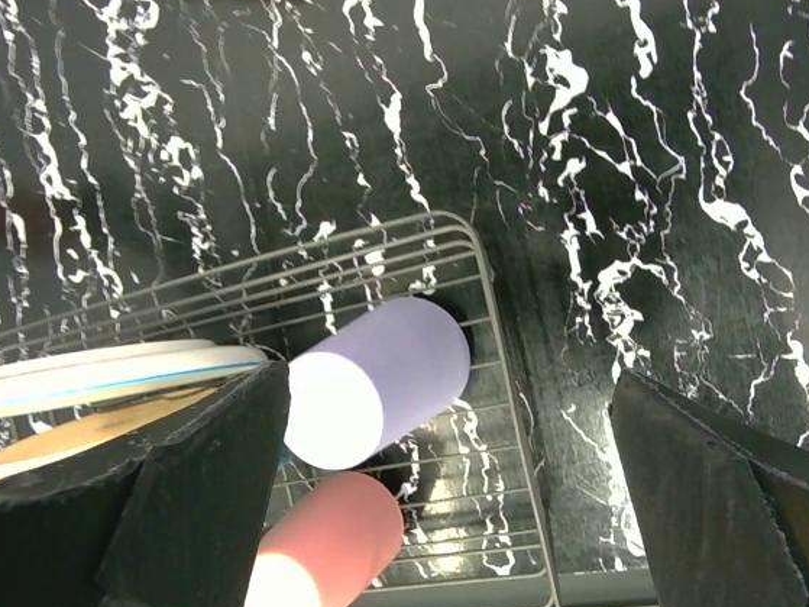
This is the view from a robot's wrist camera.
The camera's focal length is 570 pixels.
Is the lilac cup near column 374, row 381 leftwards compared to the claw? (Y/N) Y
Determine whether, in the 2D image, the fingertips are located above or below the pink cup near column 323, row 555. above
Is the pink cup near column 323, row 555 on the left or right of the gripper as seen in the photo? left
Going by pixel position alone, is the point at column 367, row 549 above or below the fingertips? below
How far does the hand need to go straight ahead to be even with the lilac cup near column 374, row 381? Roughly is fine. around 7 centimeters
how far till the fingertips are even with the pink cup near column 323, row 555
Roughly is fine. around 2 centimeters
